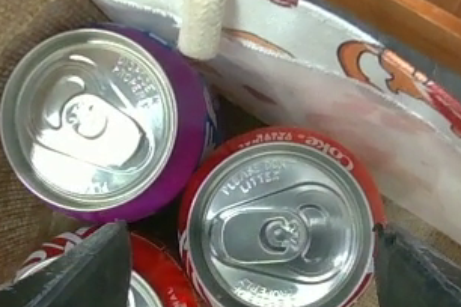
Would you mind estimating how wide the purple Fanta can at x=109, y=122 is? Report lengths in m. Return JSON.
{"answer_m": 0.059}
Where along the depth axis is the red cola can at x=282, y=209, counting from the camera? Report lengths in m. Return JSON.
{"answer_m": 0.169}
Could you estimate how far the purple Fanta can at x=109, y=122 is from the camera? Report lengths in m. Return JSON.
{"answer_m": 0.170}
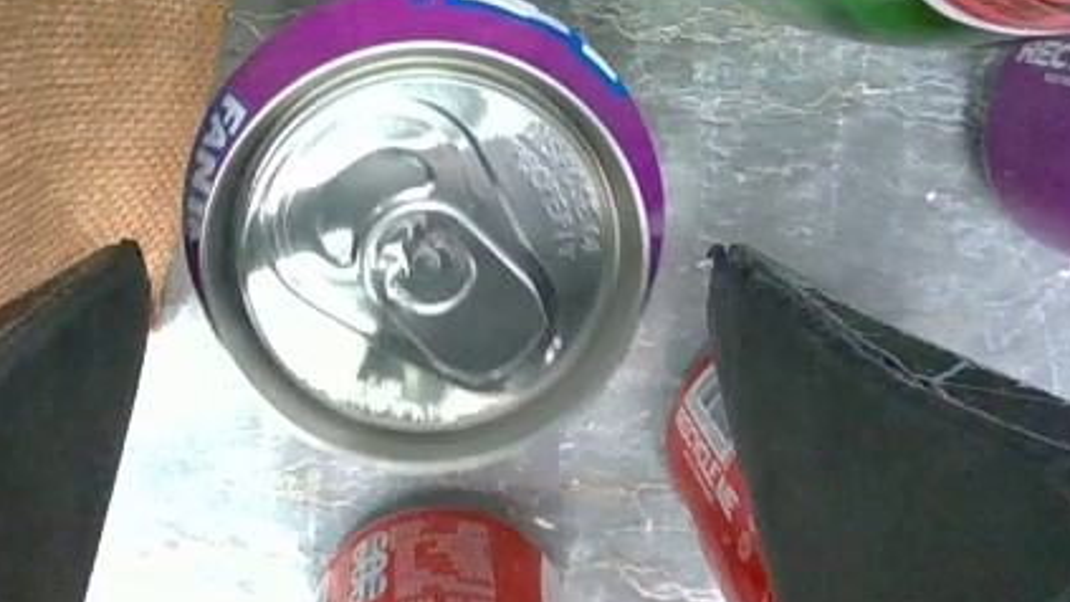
Where along the depth axis is the purple Fanta can at x=423, y=180, counting from the camera? Report lengths in m. Return JSON.
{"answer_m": 0.145}
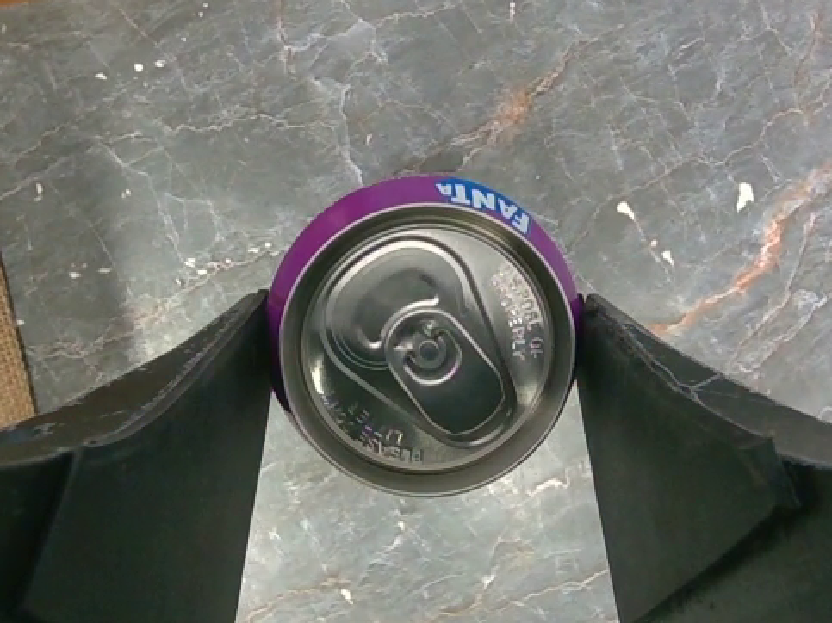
Where along the depth axis is the purple Fanta can, counting from the camera? Report lengths in m. Return JSON.
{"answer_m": 0.124}
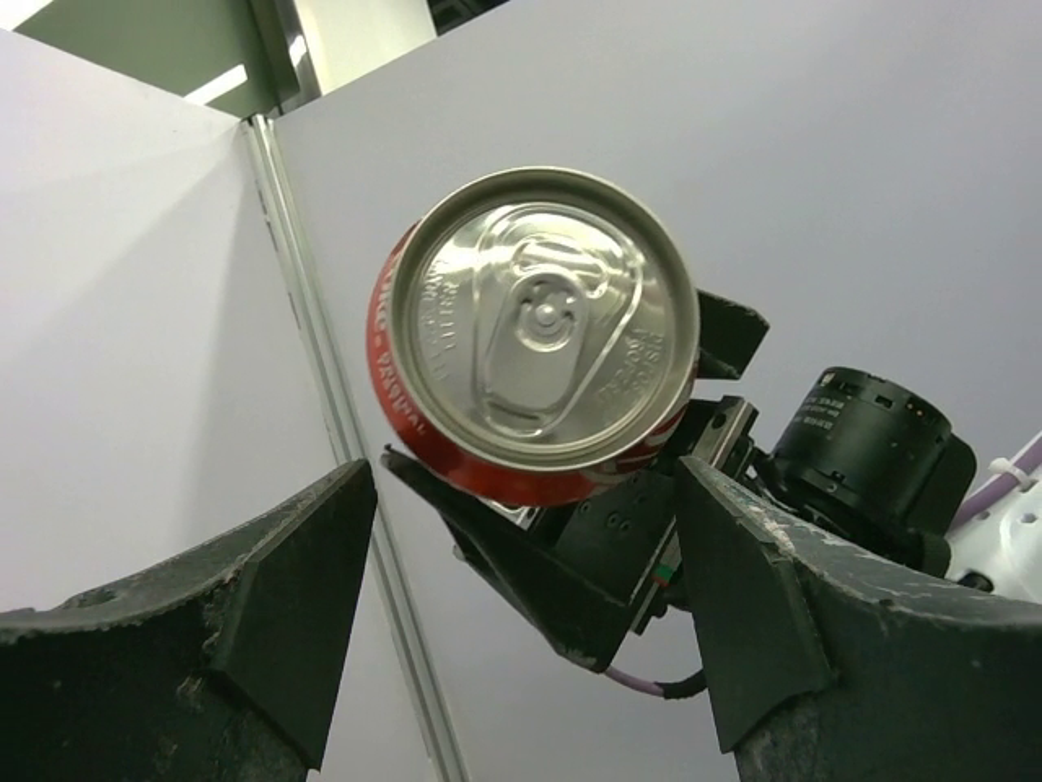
Where along the depth axis is the red cola can, counting from the camera? Report lengths in m. Return JSON.
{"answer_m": 0.107}
